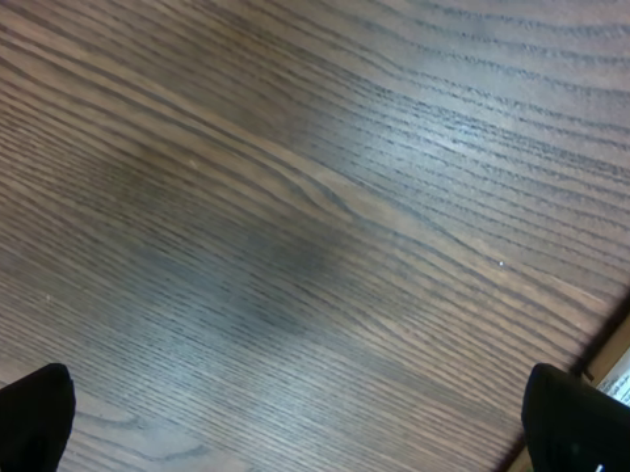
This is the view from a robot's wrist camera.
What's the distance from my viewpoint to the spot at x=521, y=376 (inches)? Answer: Somewhere near 8.7 inches.
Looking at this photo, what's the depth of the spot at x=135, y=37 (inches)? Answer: It's 7.1 inches away.
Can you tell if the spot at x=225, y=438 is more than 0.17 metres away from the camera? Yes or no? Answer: Yes
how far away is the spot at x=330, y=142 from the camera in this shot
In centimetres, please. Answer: It's roughly 19.1 centimetres from the lens.
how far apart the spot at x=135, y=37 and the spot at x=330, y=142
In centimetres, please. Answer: I get 9.6 centimetres.
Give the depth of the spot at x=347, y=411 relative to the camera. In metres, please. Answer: Its depth is about 0.224 metres.
